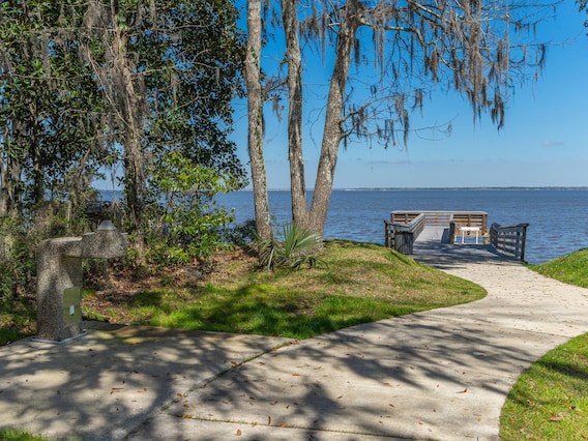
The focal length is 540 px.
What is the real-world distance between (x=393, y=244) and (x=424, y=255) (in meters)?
1.08

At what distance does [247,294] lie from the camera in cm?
888

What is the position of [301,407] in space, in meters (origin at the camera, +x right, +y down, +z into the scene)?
(0.06, 1.52, 4.37)

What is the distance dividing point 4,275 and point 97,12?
462cm

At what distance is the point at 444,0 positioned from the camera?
37.4 ft

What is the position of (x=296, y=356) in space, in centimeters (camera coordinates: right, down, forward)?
(3, 148, 582)

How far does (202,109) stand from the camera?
13045 mm

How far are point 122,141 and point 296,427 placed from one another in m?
7.32

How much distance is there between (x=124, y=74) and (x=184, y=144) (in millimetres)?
3497

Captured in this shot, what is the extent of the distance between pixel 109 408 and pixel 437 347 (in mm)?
3686

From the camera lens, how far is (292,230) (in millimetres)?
10604

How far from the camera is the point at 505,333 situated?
699 cm

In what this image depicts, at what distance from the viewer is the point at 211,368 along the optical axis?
17.5ft

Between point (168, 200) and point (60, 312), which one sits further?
point (168, 200)

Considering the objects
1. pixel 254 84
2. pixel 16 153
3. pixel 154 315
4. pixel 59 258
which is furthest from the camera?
pixel 254 84

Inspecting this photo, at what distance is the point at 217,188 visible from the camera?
32.6ft

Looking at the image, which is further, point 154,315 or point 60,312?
point 154,315

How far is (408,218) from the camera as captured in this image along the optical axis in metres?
28.7

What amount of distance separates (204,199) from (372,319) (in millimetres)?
4120

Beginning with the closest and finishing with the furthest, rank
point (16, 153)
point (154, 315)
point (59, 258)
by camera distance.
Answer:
point (59, 258), point (154, 315), point (16, 153)

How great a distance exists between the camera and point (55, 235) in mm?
8793

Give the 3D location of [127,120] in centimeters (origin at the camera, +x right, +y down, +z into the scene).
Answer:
(-289, -174, 926)

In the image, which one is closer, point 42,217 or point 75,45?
point 42,217
